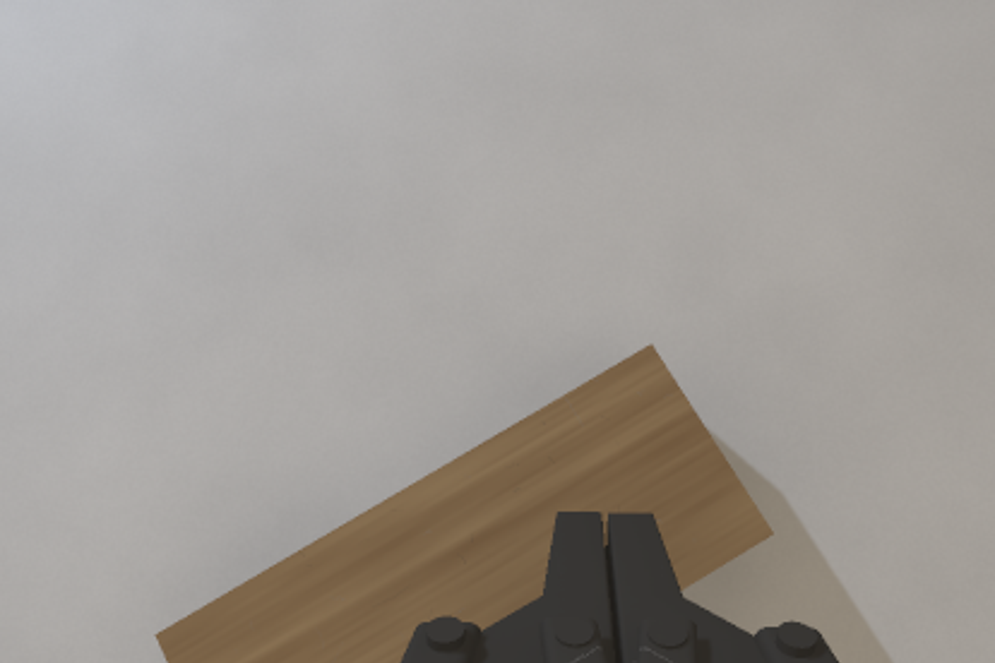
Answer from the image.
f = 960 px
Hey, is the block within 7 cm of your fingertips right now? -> Yes
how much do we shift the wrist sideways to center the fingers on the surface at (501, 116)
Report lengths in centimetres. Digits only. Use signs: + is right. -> -1.8
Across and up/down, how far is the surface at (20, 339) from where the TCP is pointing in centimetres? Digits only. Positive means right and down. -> [-11.2, -0.8]
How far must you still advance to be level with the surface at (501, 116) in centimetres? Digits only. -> 8.0
